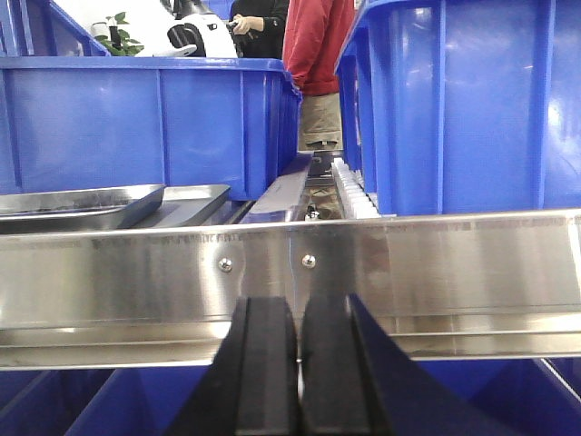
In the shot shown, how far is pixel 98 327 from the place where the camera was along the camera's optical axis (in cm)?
30.2

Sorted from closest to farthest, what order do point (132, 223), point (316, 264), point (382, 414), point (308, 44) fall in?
point (382, 414) → point (316, 264) → point (132, 223) → point (308, 44)

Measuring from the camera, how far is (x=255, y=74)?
1.813ft

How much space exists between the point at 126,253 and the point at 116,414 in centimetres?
66.6

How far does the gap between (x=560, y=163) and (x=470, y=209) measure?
2.55 inches

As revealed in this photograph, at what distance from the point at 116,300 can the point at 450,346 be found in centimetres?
21.7

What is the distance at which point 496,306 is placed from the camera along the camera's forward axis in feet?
0.93

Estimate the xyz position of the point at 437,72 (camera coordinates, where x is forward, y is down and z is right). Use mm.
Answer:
(302, -87, 97)

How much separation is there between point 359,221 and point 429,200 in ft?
0.22

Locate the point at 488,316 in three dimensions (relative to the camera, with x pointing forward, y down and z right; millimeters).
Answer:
(286, 71, 124)

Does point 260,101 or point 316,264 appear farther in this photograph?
point 260,101

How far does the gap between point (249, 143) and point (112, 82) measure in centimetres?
17.9

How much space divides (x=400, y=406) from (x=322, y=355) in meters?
0.02

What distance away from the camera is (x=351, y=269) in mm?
283

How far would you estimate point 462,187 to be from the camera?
31.8 centimetres

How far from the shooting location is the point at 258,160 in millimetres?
579

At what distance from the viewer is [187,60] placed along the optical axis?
21.06 inches

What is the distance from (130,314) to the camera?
0.980ft

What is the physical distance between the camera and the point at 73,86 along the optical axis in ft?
1.82

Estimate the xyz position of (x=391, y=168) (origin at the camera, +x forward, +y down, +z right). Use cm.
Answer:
(33.1, -2.5, 7.4)

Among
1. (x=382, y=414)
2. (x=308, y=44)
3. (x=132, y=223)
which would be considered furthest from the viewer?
(x=308, y=44)

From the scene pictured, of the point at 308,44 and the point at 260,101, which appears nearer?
the point at 260,101
